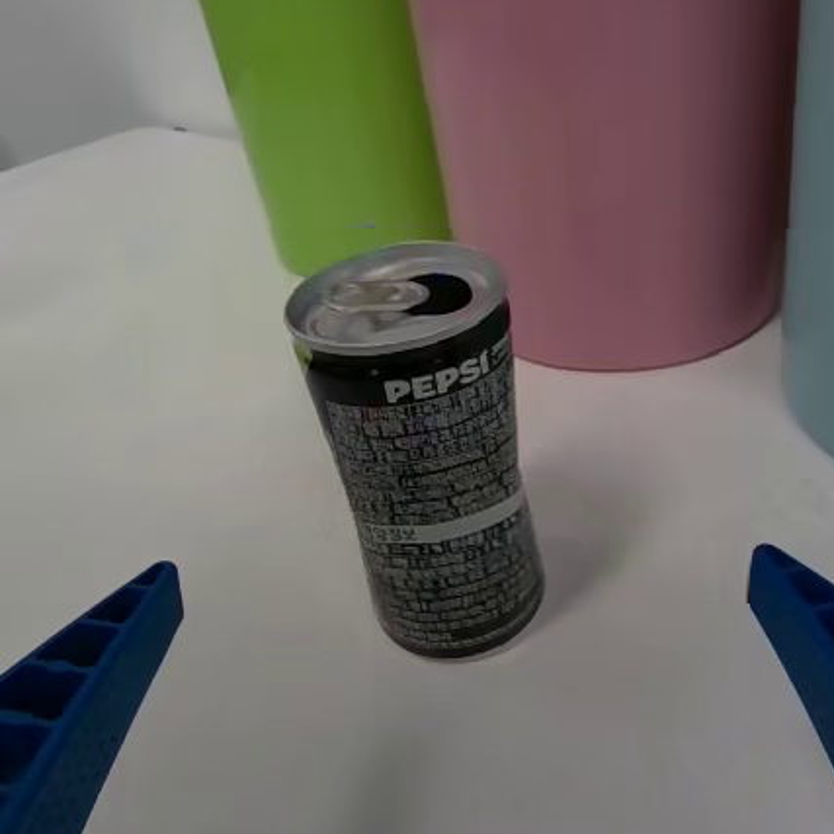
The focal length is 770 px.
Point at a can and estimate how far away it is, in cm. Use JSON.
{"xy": [411, 381], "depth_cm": 16.2}
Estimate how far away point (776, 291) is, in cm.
33.3
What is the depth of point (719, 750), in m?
0.180
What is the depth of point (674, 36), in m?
0.247
